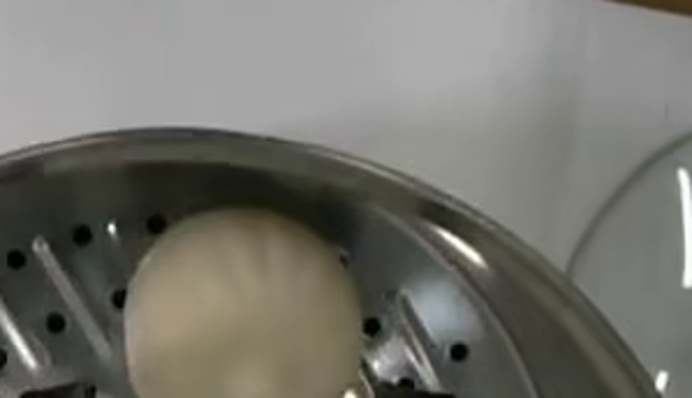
camera-to-spot at (283, 290) distance: 8.6 in
camera-to-spot at (297, 105) distance: 16.1 in
camera-to-spot at (40, 188) distance: 9.3 in
camera-to-spot at (651, 313) distance: 18.3 in
camera-to-spot at (651, 220) distance: 18.2 in
camera-to-spot at (207, 394) distance: 8.3 in
the spot at (651, 313) distance from the spot at (283, 290): 12.3 in
the spot at (140, 376) distance from lens: 8.7 in
